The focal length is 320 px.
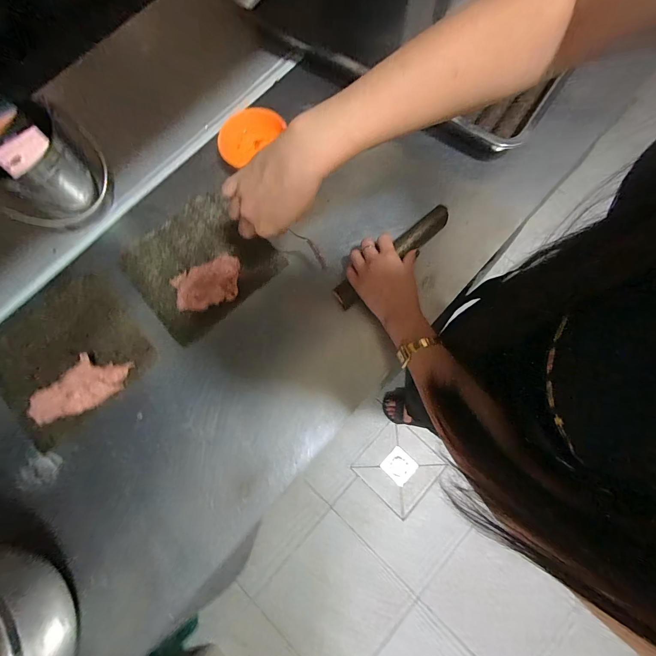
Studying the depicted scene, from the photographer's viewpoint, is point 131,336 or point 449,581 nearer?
point 131,336

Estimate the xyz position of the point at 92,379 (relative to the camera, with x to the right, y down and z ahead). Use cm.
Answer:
(-32.0, 7.0, 43.9)

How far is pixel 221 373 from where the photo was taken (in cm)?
46.3

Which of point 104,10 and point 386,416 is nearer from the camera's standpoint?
point 104,10

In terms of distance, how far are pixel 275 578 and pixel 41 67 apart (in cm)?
144.8

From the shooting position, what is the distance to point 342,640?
3.352 ft

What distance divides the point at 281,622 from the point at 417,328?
47.02 inches

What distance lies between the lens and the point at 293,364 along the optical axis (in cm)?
47.6

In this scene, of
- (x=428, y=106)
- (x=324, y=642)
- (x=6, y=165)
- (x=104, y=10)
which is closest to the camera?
(x=428, y=106)

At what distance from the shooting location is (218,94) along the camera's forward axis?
0.62 metres

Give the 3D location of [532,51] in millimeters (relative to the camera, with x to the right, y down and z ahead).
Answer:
(142, -192, 224)

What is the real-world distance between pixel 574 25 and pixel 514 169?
33.3 centimetres

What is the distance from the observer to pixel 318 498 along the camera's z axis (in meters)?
1.15

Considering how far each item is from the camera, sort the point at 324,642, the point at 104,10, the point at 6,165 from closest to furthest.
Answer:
1. the point at 6,165
2. the point at 104,10
3. the point at 324,642

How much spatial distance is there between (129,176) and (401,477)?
46.06 inches

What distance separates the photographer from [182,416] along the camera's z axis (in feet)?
1.47

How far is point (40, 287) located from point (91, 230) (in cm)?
11.6

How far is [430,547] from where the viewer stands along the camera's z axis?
1116 millimetres

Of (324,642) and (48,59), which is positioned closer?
(48,59)

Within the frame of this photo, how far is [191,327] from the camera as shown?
48.2 centimetres

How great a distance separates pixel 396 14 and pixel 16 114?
0.73 metres

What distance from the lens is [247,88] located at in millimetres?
593

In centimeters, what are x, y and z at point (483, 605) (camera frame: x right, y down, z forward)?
(52.6, 93.6, 109.2)
